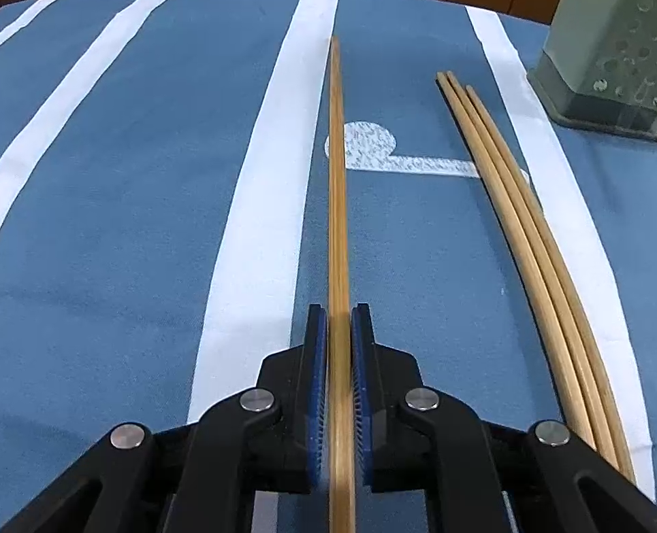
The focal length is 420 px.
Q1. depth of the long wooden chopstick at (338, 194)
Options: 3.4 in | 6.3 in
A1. 6.3 in

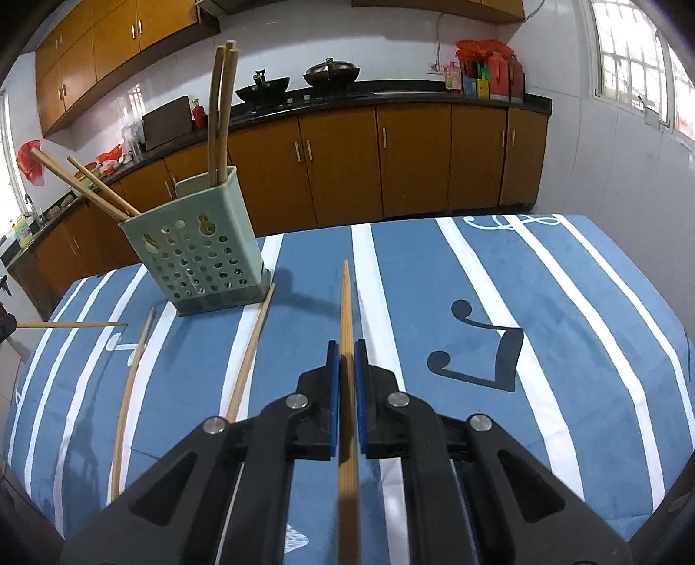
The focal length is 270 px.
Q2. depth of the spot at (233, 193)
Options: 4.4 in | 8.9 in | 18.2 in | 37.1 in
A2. 8.9 in

